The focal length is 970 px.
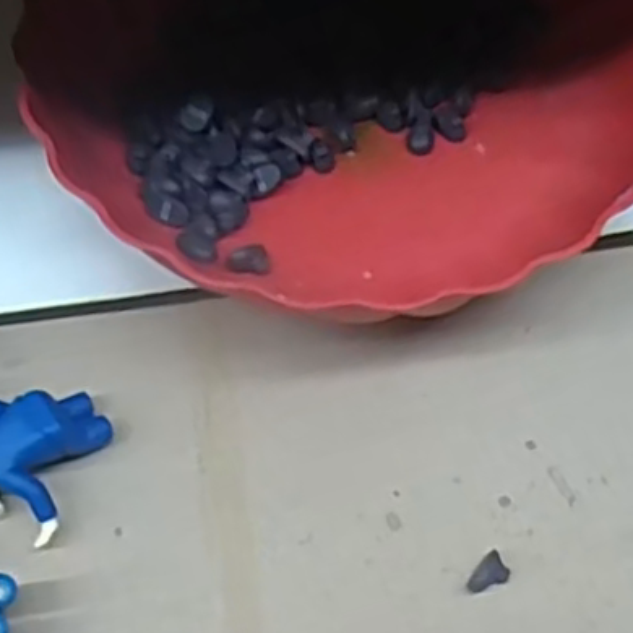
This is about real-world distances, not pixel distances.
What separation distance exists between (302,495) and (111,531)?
0.069m

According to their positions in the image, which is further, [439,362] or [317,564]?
[439,362]

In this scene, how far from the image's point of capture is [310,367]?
0.378 metres

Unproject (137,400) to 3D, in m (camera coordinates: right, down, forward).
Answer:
(-0.067, 0.032, 0.368)

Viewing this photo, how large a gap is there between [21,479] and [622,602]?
21.2 cm

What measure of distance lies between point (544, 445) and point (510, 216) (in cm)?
9.5

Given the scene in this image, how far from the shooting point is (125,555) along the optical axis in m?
0.341

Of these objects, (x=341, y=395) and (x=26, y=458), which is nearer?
(x=26, y=458)

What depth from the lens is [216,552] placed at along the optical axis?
1.116 feet

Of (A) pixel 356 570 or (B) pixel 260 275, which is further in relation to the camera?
(B) pixel 260 275

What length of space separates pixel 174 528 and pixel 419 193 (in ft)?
0.541

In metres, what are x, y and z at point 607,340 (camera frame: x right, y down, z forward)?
(0.117, 0.009, 0.382)

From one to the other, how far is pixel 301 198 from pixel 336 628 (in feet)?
0.555

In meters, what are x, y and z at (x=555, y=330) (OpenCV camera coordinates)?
(0.097, 0.005, 0.384)

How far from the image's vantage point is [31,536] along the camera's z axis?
0.343 metres

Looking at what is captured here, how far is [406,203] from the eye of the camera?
0.396 metres

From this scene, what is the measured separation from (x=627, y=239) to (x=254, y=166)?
0.520 ft

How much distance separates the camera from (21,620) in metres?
0.330

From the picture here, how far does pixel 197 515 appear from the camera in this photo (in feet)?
1.140

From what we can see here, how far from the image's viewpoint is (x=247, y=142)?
1.303ft

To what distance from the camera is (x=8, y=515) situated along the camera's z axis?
1.131 feet
